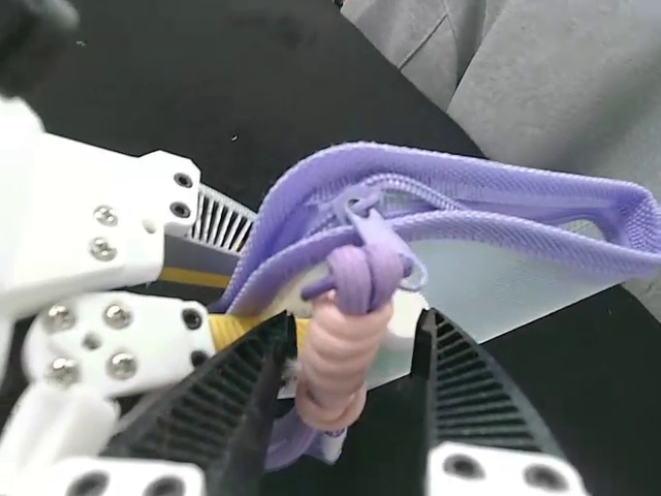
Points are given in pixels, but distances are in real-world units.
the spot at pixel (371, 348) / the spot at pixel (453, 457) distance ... 4 centimeters
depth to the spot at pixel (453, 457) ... 8 centimeters
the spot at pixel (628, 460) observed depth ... 32 centimeters
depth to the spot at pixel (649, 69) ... 42 centimeters
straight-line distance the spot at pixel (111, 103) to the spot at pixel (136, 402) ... 34 centimeters
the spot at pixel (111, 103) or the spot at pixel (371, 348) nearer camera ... The spot at pixel (371, 348)
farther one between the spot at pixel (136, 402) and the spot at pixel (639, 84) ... The spot at pixel (639, 84)
